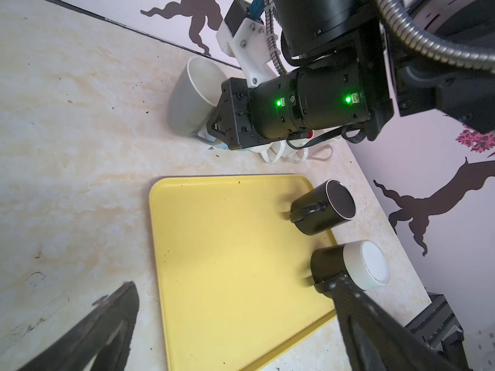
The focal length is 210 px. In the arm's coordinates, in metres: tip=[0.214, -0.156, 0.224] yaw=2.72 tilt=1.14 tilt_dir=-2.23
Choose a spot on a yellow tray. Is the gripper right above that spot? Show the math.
Yellow tray: pixel (241, 304)
Going straight down, the gripper lands at: (153, 319)
Offset right in the image ≈ 0.123 m
Offset up in the image ≈ 0.019 m
Image right, in the arm's axes = (cos(yaw), sin(yaw)) = (cos(2.72), sin(2.72)) = (-0.912, 0.409)
Image up, in the arm's axes = (-sin(yaw), cos(yaw)) = (-0.409, -0.912)
Move = offset right × image right + offset up × image up = 0.123 × (-0.912, 0.409) + 0.019 × (-0.409, -0.912) = (-0.120, 0.033) m
Target = tip + move = (0.214, -0.156) + (-0.120, 0.033) = (0.094, -0.123) m
Length of the move = √((-0.120)² + 0.033²) = 0.124 m
Lined up (within 0.02 m)? 0.124 ≥ 0.02, so no
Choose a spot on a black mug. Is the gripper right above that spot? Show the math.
Black mug: pixel (322, 209)
Going straight down, the gripper lands at: (153, 319)
Offset right in the image ≈ 0.246 m
Offset up in the image ≈ 0.157 m
Image right, in the arm's axes = (cos(yaw), sin(yaw)) = (cos(2.72), sin(2.72)) = (-0.912, 0.409)
Image up, in the arm's axes = (-sin(yaw), cos(yaw)) = (-0.409, -0.912)
Move = offset right × image right + offset up × image up = 0.246 × (-0.912, 0.409) + 0.157 × (-0.409, -0.912) = (-0.289, -0.043) m
Target = tip + move = (0.214, -0.156) + (-0.289, -0.043) = (-0.075, -0.199) m
Length of the move = √((-0.289)² + (-0.043)²) = 0.292 m
Lined up (within 0.02 m)? 0.292 ≥ 0.02, so no
